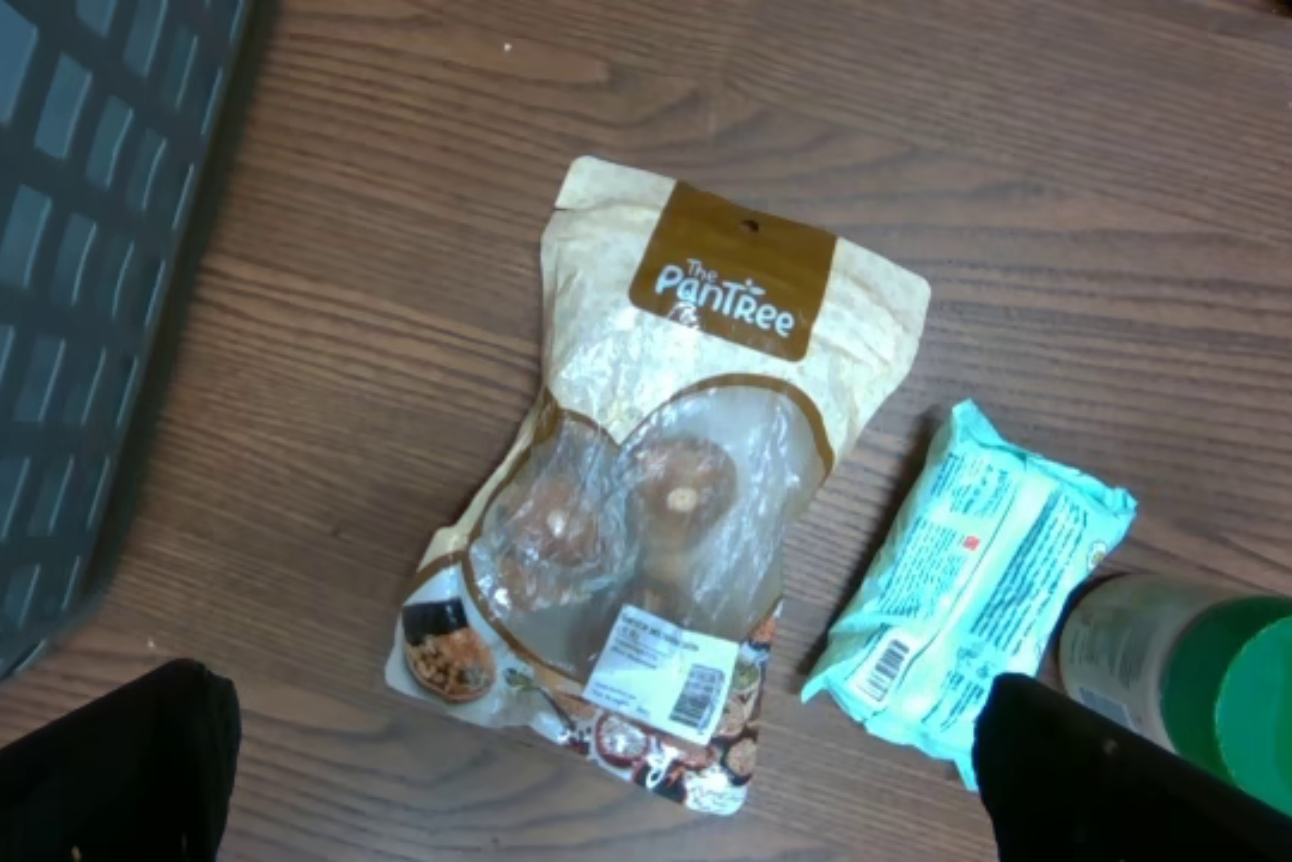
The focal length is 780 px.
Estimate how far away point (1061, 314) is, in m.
0.32
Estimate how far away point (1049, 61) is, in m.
0.32
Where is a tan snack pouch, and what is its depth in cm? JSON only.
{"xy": [730, 331], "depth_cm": 28.6}
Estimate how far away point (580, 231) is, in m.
0.30
